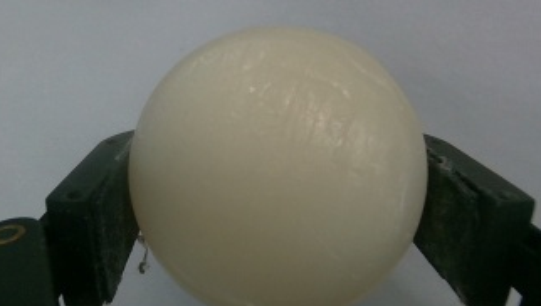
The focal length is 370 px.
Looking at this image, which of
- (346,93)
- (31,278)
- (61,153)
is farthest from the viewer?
(61,153)

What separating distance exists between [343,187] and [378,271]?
0.064ft

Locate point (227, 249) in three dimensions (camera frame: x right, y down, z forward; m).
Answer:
(-0.009, 0.020, 0.075)

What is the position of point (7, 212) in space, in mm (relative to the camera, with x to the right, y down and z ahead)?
(-102, 23, 133)

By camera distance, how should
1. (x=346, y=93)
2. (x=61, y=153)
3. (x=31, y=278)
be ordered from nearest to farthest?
(x=31, y=278), (x=346, y=93), (x=61, y=153)

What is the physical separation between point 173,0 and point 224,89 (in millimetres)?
92

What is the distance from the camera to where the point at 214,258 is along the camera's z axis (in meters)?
0.075

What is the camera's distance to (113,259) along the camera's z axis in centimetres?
7.3

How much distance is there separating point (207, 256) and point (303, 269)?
2.0 centimetres

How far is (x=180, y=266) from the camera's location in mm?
77

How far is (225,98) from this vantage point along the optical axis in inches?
2.87

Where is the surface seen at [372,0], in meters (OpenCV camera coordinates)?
(0.039, -0.059, 0.141)

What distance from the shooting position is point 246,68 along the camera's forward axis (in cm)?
7.4

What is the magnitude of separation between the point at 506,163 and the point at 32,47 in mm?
187

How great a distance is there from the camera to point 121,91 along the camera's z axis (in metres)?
0.139

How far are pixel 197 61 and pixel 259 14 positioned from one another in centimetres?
7.5

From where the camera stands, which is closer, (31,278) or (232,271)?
(31,278)

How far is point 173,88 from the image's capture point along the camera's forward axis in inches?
3.00

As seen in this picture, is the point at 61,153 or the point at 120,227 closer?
the point at 120,227

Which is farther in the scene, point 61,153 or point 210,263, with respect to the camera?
point 61,153

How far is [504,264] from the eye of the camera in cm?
7.4

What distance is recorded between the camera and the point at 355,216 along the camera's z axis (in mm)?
74
